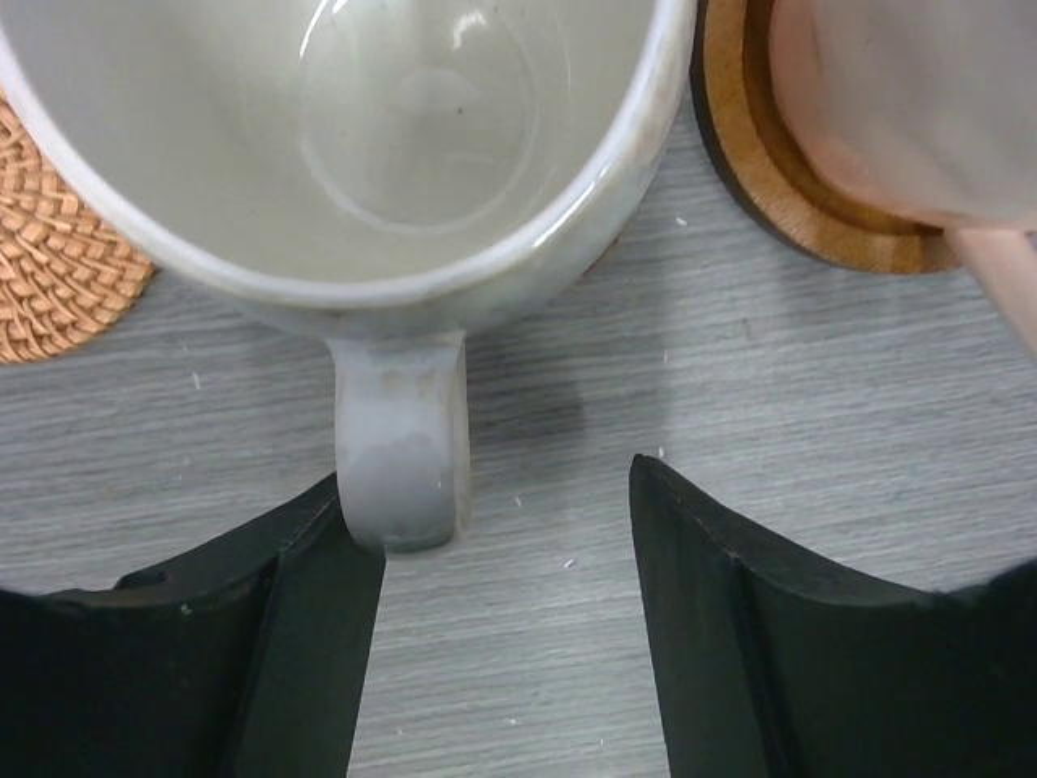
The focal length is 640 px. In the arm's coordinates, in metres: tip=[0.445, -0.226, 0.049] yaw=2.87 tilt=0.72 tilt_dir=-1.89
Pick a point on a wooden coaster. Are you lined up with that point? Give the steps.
Wooden coaster: pixel (762, 180)
Going straight down, the gripper lands at: (506, 436)
Error right in the image: about 0.060 m
Error up in the image: about 0.068 m
Image right, in the arm's axes = (cos(yaw), sin(yaw)) = (cos(2.87), sin(2.87)) = (-0.963, 0.268)
Image up, in the arm's axes = (-sin(yaw), cos(yaw)) = (-0.268, -0.963)
Move = error right * image right + error up * image up = 0.060 * (-0.963, 0.268) + 0.068 * (-0.268, -0.963) = (-0.076, -0.049) m
Goal = tip + move = (0.445, -0.226) + (-0.076, -0.049) = (0.369, -0.275) m
Distance to move = sqrt((-0.076)^2 + (-0.049)^2) = 0.090 m
Lined up (within 0.02 m)? 0.090 >= 0.02, so no
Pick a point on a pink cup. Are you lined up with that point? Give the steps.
Pink cup: pixel (908, 98)
Going straight down, the gripper lands at: (506, 436)
Error right in the image: about 0.061 m
Error up in the image: about 0.072 m
Image right, in the arm's axes = (cos(yaw), sin(yaw)) = (cos(2.87), sin(2.87)) = (-0.963, 0.268)
Image up, in the arm's axes = (-sin(yaw), cos(yaw)) = (-0.268, -0.963)
Move = error right * image right + error up * image up = 0.061 * (-0.963, 0.268) + 0.072 * (-0.268, -0.963) = (-0.078, -0.053) m
Goal = tip + move = (0.445, -0.226) + (-0.078, -0.053) = (0.367, -0.279) m
Distance to move = sqrt((-0.078)^2 + (-0.053)^2) = 0.094 m
Lined up (within 0.02 m)? 0.094 >= 0.02, so no
